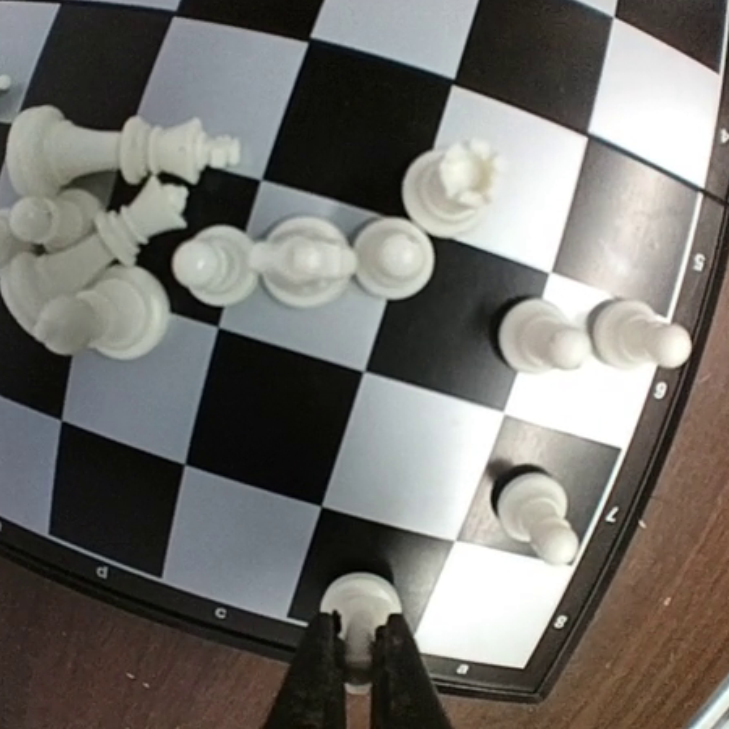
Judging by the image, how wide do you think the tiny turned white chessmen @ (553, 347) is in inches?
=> Approximately 0.6 in.
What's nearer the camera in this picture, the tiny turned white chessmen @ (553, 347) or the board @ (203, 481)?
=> Pretty sure it's the tiny turned white chessmen.
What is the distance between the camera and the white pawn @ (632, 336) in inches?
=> About 4.0 in from the camera.
